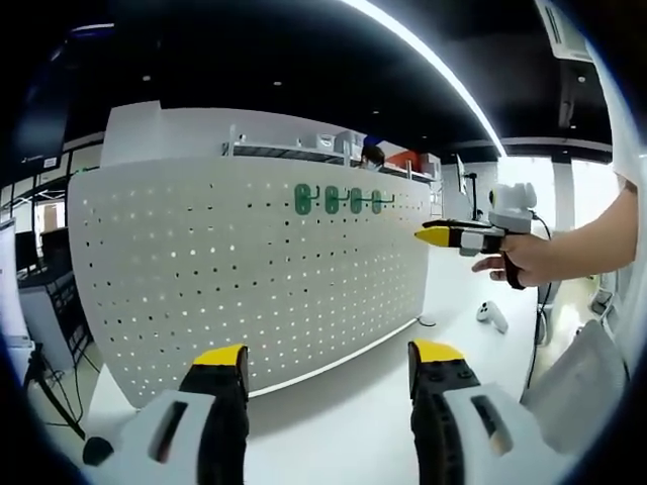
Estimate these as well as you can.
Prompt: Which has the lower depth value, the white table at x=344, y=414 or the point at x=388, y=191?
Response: The white table at x=344, y=414 is in front.

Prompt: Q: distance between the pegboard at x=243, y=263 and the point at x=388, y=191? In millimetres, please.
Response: roughly 302 millimeters

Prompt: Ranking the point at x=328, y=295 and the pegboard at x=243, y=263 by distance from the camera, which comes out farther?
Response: It would be the point at x=328, y=295.

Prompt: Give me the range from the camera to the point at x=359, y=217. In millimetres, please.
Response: The depth is 367 millimeters.

